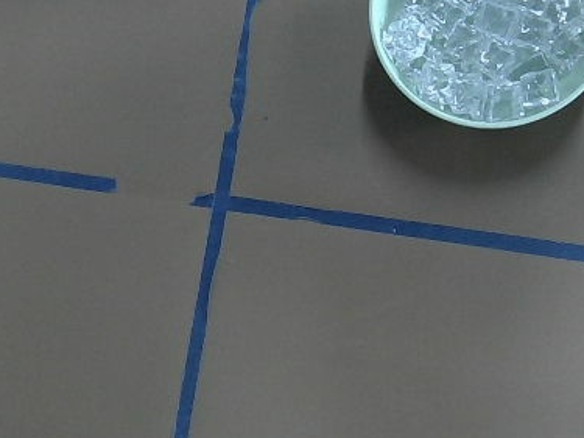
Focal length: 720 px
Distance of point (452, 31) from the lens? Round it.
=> approximately 40 centimetres
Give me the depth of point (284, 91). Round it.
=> approximately 46 centimetres
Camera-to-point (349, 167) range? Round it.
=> approximately 45 centimetres
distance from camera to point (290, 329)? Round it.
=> approximately 45 centimetres
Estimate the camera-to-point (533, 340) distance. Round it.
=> approximately 42 centimetres
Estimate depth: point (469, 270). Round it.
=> approximately 43 centimetres
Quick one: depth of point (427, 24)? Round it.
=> approximately 41 centimetres
